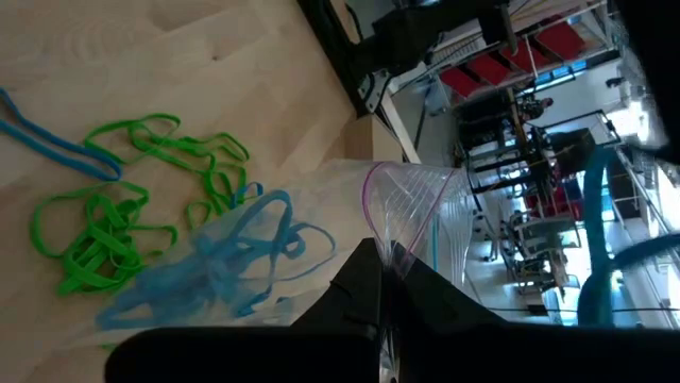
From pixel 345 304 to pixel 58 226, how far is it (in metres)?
0.23

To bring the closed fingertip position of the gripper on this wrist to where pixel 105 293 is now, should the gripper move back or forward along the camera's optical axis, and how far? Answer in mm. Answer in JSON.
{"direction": "forward", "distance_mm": 116}

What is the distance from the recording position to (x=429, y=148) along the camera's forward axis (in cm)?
359.7

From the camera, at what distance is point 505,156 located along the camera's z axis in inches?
162.09

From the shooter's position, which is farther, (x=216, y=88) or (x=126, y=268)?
(x=216, y=88)

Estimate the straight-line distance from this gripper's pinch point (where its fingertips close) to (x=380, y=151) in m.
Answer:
0.44

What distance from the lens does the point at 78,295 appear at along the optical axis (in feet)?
0.70

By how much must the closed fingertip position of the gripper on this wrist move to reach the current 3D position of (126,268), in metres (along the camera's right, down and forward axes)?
(-0.156, 0.032, 0.121)

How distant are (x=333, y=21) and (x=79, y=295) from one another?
1.730 feet

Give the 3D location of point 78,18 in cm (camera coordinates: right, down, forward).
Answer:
(-19.6, -12.9, 25.2)

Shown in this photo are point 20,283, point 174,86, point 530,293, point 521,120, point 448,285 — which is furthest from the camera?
point 530,293

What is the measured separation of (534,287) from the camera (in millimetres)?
4270

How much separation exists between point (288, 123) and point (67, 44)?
237 mm

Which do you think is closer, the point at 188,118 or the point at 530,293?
the point at 188,118

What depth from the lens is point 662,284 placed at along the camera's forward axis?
12.367 ft

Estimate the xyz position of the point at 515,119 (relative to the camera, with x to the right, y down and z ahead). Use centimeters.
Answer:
(198.6, -84.7, 395.5)

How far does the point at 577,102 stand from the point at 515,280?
2293 mm

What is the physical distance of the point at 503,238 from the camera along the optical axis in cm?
431.8

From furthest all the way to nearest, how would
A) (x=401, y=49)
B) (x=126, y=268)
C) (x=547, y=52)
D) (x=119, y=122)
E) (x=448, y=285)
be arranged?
1. (x=547, y=52)
2. (x=401, y=49)
3. (x=119, y=122)
4. (x=126, y=268)
5. (x=448, y=285)

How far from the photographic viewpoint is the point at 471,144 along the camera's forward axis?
4.35 m

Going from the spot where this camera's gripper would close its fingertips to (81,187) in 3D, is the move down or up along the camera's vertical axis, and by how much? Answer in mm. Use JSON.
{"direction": "up", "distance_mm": 22}

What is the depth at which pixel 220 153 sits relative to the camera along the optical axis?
1.099 ft

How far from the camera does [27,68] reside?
0.715 feet

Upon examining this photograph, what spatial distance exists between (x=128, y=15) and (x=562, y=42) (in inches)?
160.53

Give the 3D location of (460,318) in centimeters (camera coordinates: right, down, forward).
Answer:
(2.0, 2.1, 5.8)

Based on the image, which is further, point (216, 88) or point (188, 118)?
point (216, 88)

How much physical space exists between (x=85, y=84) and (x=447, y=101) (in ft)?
12.88
